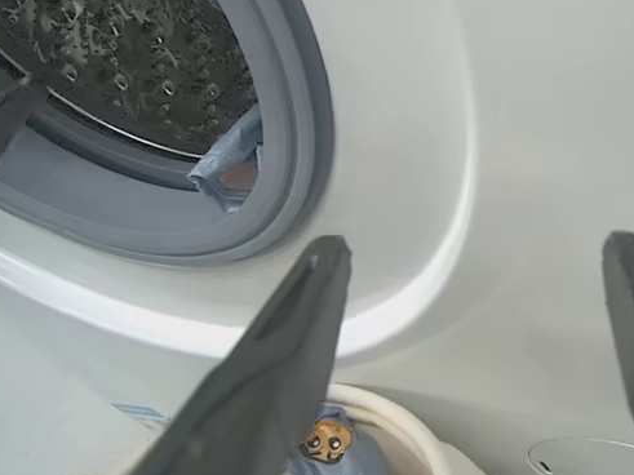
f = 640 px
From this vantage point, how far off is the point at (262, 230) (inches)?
14.7
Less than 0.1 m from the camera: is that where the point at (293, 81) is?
No
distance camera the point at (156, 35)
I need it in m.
0.653
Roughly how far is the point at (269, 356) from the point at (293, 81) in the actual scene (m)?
0.197
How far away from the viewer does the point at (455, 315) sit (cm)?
32.4
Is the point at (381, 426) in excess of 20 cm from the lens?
Yes
